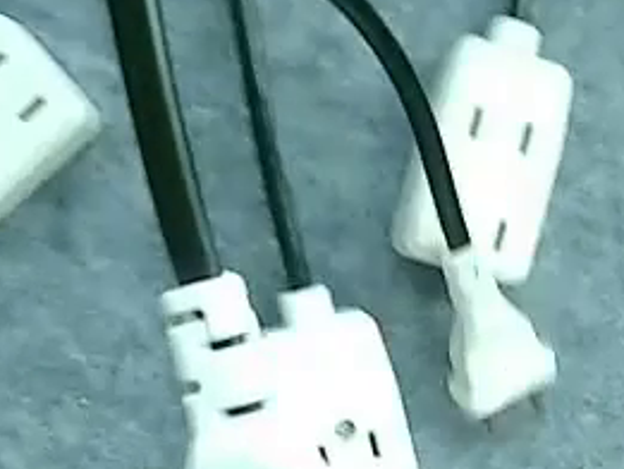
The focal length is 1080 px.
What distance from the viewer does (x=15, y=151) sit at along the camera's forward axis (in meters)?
0.236

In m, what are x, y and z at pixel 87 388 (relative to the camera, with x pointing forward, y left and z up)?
(0.259, 0.054, -0.037)

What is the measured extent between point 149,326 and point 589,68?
12.2 centimetres

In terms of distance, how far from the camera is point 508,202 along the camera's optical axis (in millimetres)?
240

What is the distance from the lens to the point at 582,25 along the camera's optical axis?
0.261 metres

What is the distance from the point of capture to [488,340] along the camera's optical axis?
0.800 feet

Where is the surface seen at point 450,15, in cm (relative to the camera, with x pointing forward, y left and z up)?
(25.9, -3.3, 5.1)

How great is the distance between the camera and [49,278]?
10.14 inches

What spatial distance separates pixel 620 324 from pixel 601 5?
3.02 inches

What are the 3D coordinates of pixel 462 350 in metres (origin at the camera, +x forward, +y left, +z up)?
(0.246, -0.035, -0.027)

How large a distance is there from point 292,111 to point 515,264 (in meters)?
0.064

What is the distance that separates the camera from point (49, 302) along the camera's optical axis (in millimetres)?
258

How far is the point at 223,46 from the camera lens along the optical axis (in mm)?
257

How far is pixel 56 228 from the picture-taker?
257 mm

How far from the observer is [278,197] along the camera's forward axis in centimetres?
25.6
